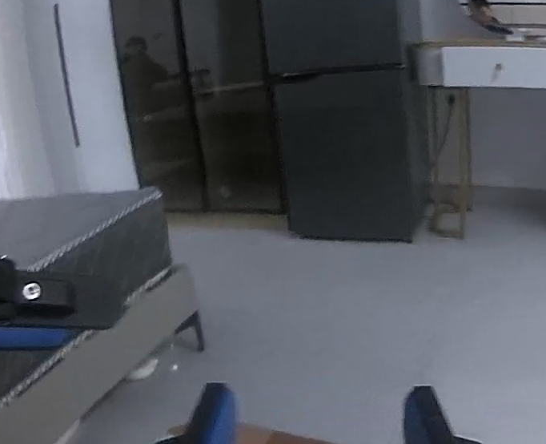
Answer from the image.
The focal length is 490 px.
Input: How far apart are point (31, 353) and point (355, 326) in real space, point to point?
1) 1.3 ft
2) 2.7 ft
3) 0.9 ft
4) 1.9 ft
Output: 2
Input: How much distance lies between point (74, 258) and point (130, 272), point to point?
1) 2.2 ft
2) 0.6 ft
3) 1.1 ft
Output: 2
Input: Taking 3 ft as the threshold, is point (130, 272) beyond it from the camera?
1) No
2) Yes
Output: 2
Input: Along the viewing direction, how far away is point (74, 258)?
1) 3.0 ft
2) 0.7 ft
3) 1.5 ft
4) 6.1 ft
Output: 1
